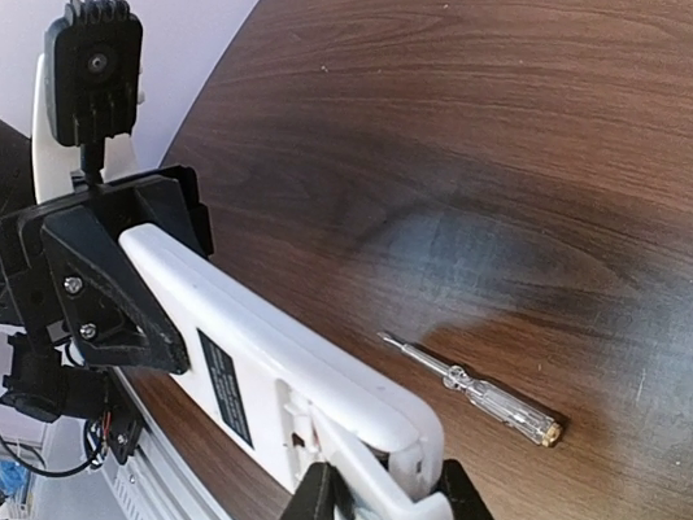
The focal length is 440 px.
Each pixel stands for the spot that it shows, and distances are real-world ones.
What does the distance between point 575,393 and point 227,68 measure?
59.6 cm

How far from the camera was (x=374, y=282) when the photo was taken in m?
0.304

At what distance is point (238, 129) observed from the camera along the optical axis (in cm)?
49.5

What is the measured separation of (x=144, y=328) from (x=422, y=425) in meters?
0.092

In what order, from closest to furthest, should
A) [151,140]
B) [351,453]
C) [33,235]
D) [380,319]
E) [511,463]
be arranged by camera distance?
[351,453]
[33,235]
[511,463]
[380,319]
[151,140]

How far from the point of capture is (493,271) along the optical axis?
0.831 feet

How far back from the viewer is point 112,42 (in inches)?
5.10

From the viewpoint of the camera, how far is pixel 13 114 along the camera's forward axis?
473 mm

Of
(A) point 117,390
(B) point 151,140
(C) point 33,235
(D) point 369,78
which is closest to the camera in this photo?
(C) point 33,235

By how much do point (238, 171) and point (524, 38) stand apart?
12.39 inches

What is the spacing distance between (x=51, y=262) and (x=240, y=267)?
0.845 ft

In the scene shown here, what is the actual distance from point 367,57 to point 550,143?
0.218 m

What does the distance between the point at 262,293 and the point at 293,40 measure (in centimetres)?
32.5

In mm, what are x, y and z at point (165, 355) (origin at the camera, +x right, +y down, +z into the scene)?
(-56, 29, 125)

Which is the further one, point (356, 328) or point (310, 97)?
point (310, 97)

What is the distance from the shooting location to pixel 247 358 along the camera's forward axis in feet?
0.319

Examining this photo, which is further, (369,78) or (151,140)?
(151,140)

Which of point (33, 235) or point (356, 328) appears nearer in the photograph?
point (33, 235)

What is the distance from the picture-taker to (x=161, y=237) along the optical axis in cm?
13.7

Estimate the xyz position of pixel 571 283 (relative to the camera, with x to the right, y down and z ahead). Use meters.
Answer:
(0.124, 0.014, 0.221)

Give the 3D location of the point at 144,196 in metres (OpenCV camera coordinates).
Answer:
(-0.083, -0.025, 0.166)

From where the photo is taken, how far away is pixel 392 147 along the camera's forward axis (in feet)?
1.100

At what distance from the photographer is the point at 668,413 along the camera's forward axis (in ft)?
0.549
